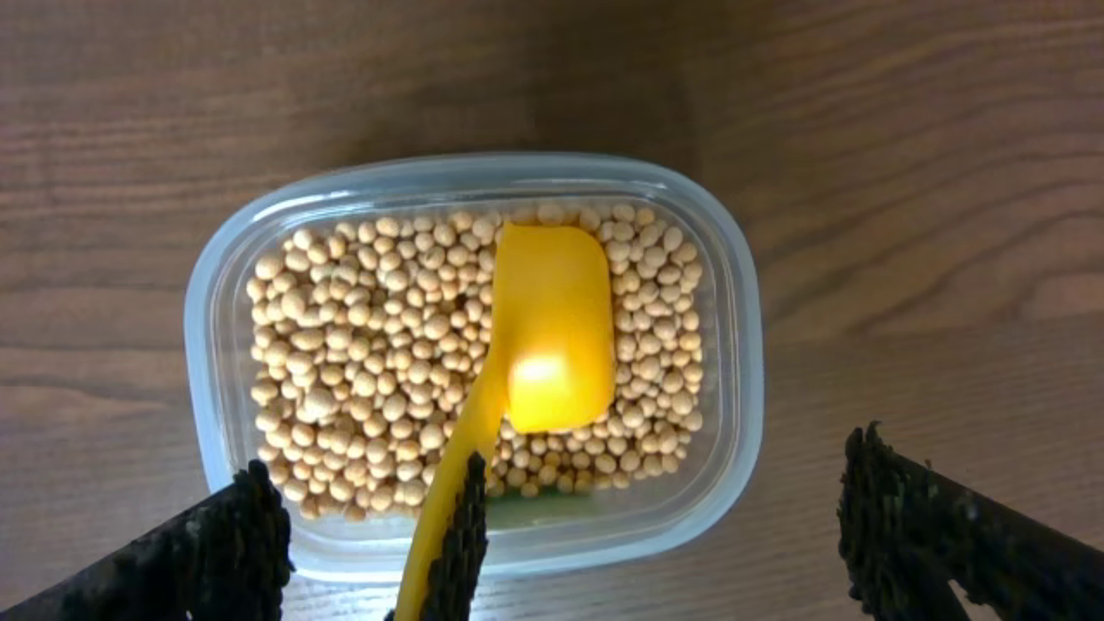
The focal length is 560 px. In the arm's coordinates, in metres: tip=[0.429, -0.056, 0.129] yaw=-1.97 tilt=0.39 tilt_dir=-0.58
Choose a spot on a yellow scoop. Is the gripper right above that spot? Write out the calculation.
Yellow scoop: at (545, 376)
Spot straight below the gripper: (531, 420)
Gap right in the picture: about 0.004 m
Gap up in the picture: about 0.013 m
Picture right, in the arm's axes = (cos(yaw), sin(yaw)) = (cos(-1.97), sin(-1.97)) = (-0.389, -0.921)
Picture up, in the arm's axes = (-sin(yaw), cos(yaw)) = (0.921, -0.389)
Move = gap right * picture right + gap up * picture up = 0.004 * (-0.389, -0.921) + 0.013 * (0.921, -0.389) = (0.010, -0.009) m
New position = tip + move = (0.429, -0.056) + (0.010, -0.009) = (0.439, -0.065) m
Distance to move = sqrt(0.010^2 + (-0.009)^2) = 0.013 m
Lined up (within 0.02 m)? 0.013 < 0.02, so yes
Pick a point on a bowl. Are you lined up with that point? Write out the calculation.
Bowl: at (558, 533)
Spot straight below the gripper: (531, 420)
Gap right in the picture: about 0.009 m
Gap up in the picture: about -0.037 m
Picture right, in the arm's axes = (cos(yaw), sin(yaw)) = (cos(-1.97), sin(-1.97)) = (-0.389, -0.921)
Picture up, in the arm's axes = (-sin(yaw), cos(yaw)) = (0.921, -0.389)
Move = gap right * picture right + gap up * picture up = 0.009 * (-0.389, -0.921) + (-0.037) * (0.921, -0.389) = (-0.038, 0.006) m
New position = tip + move = (0.429, -0.056) + (-0.038, 0.006) = (0.391, -0.050) m
Distance to move = sqrt((-0.038)^2 + 0.006^2) = 0.038 m
Lined up (within 0.02 m)? 0.038 >= 0.02, so no
